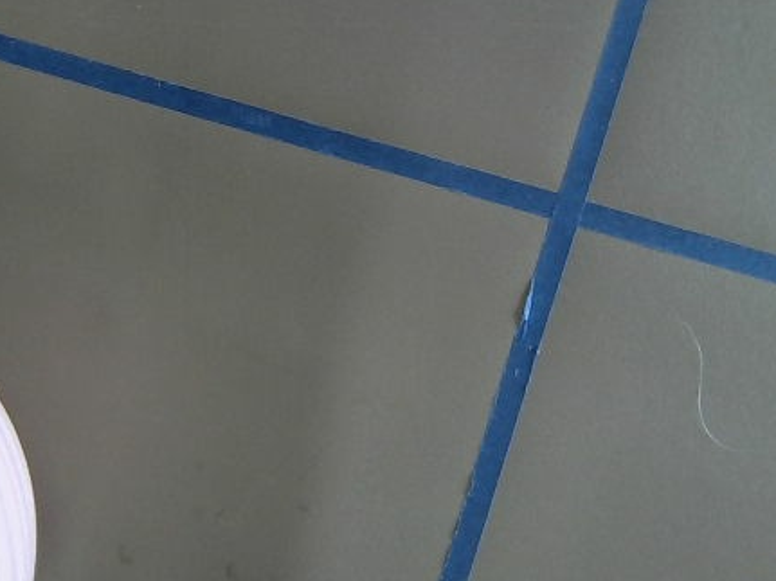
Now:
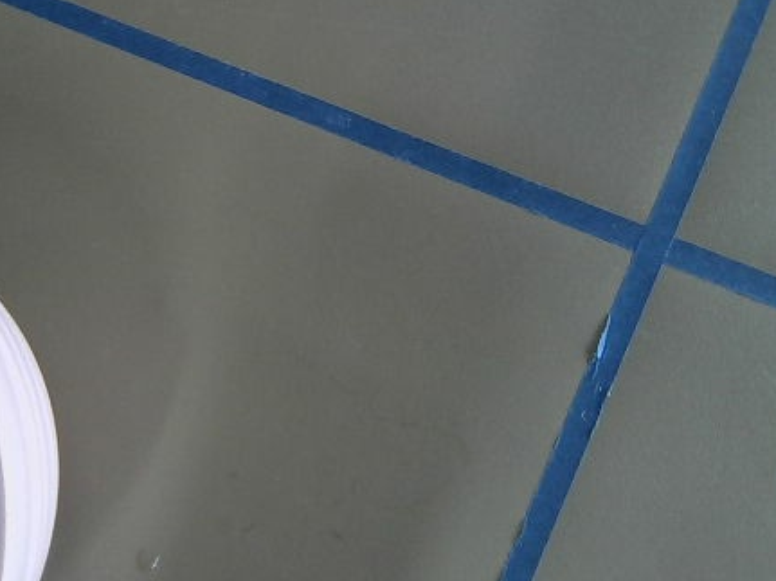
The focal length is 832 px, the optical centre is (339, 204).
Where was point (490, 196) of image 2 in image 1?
[412, 180]
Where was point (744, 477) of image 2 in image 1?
[664, 411]
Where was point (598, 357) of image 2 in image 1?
[526, 318]
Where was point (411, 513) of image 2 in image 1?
[369, 480]
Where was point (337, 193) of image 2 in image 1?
[266, 192]
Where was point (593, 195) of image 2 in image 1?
[508, 169]
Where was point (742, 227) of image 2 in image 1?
[646, 185]
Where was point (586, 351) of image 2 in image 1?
[514, 314]
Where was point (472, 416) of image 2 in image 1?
[416, 386]
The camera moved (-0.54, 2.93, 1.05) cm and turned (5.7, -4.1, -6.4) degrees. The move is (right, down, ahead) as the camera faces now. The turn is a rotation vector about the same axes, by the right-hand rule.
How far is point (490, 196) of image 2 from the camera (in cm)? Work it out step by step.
Same point in image 1: (412, 180)
Lens distortion: small
With the camera's turn undone = (412, 180) rotated by (-5.7, 4.1, 6.4) degrees = (470, 275)
Shift in y = 275 − 196 = 79 px
Pixels from centre = 275 − 204 = 71 px
Depth = (focal length × move down − pixels from centre × move ahead) / shift = (832 × 2.93 − 71 × 1.05) / 79 = (2437.76 − 74.55) / 79 = 2363.21 / 79 = 29.9 cm
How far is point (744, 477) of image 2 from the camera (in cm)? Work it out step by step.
Same point in image 1: (664, 411)
Lens distortion: small
With the camera's turn undone = (664, 411) rotated by (-5.7, 4.1, 6.4) degrees = (715, 551)
Shift in y = 551 − 477 = 74 px
Pixels from centre = 551 − 204 = 347 px
Depth = (focal length × move down − pixels from centre × move ahead) / shift = (832 × 2.93 − 347 × 1.05) / 74 = (2437.76 − 364.35) / 74 = 2073.41 / 74 = 28.0 cm
